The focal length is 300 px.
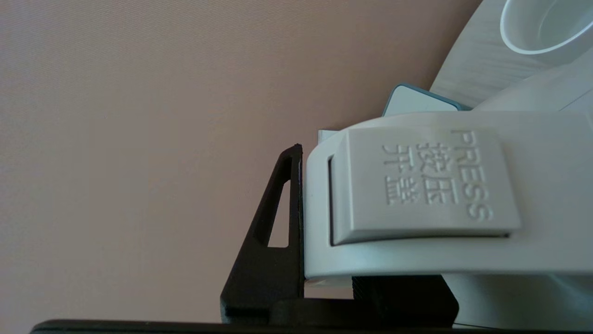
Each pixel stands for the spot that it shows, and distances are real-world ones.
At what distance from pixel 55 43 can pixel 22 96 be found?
0.065 meters

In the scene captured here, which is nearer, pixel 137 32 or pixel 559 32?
pixel 559 32

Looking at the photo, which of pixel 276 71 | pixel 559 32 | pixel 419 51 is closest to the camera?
pixel 559 32

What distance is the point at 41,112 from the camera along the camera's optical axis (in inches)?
12.02

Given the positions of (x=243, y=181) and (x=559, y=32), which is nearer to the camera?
(x=559, y=32)

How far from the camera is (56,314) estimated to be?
0.448 m

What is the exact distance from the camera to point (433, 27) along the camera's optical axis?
0.411m

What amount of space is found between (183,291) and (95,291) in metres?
0.129

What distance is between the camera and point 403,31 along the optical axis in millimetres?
398

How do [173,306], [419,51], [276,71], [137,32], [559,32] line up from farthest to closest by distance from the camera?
[173,306], [419,51], [276,71], [137,32], [559,32]

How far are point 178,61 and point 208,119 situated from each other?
74 millimetres

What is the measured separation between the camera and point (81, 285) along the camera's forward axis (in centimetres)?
43.5

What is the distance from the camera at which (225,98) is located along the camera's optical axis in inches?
14.33

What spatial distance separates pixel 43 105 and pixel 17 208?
5.40 inches

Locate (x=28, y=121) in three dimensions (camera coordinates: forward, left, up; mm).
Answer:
(305, 278, 50)

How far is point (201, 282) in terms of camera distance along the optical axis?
0.513m

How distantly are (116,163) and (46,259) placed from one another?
17.4 cm

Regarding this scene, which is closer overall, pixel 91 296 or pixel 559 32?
pixel 559 32

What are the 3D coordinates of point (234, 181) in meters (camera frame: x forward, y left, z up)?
(0.429, 0.092, -0.015)

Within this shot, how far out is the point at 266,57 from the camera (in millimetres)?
355

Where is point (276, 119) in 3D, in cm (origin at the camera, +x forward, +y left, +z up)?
(40.2, 3.1, 6.8)

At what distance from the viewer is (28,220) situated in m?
0.358

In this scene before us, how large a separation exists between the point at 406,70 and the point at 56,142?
1.466 feet
